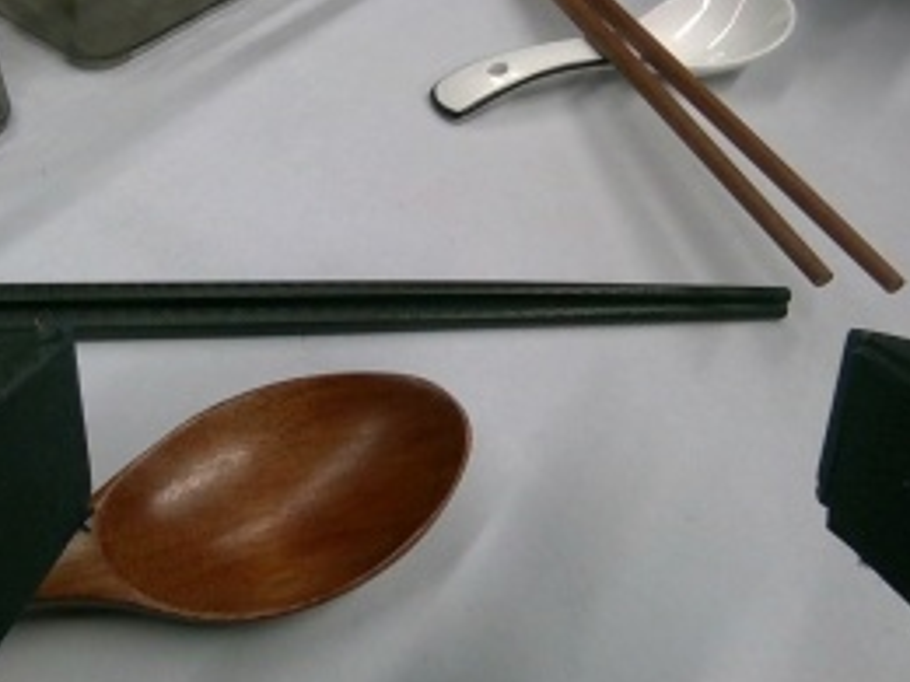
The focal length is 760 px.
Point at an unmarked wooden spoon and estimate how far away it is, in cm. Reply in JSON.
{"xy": [285, 494], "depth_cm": 13.4}
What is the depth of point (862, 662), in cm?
14.1
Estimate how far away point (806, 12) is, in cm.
30.6
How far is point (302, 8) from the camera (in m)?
0.256
